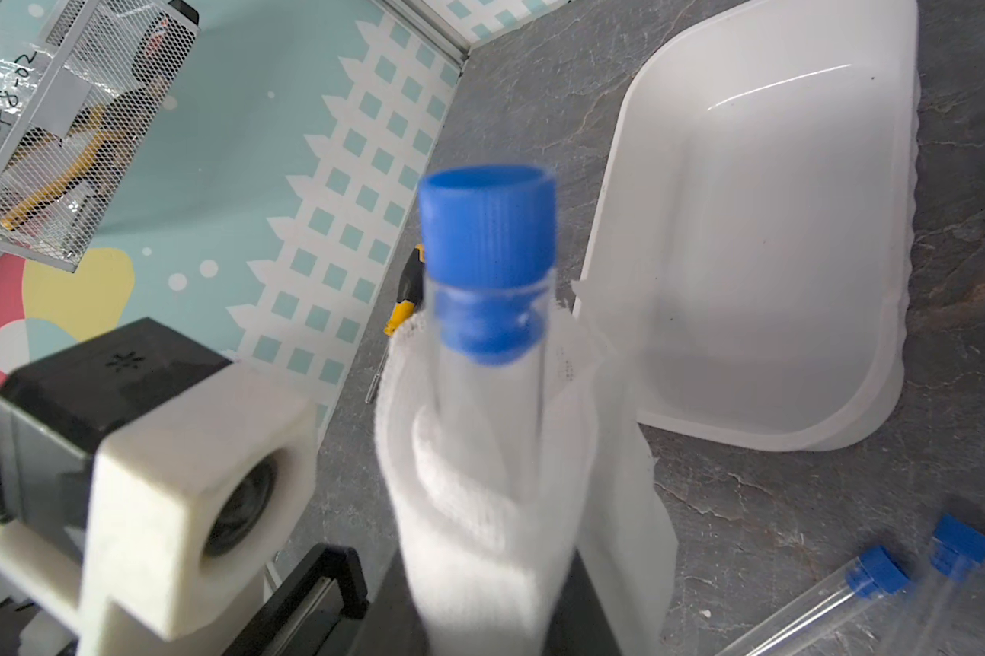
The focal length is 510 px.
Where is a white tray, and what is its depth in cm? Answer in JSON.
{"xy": [745, 272], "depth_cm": 32.0}
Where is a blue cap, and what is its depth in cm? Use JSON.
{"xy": [964, 548], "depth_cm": 20.2}
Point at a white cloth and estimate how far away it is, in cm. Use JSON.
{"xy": [471, 564], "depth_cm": 6.5}
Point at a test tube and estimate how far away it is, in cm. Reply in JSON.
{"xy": [867, 579], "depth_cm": 22.1}
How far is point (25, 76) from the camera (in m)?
0.478
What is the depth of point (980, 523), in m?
0.209
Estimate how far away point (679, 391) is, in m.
0.320
